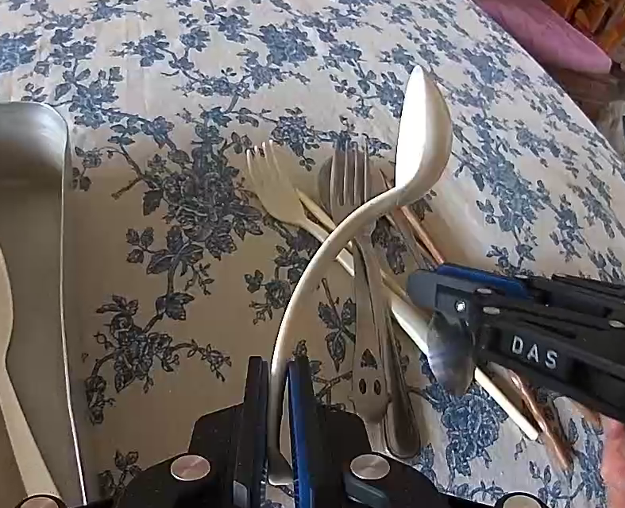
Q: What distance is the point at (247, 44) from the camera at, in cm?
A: 37.2cm
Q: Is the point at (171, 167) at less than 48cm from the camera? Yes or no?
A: yes
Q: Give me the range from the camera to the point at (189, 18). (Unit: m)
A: 0.378m
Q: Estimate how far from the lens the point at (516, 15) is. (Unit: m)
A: 0.907m
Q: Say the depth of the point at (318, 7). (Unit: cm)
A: 45.2cm
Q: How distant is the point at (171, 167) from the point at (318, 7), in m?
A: 0.285m
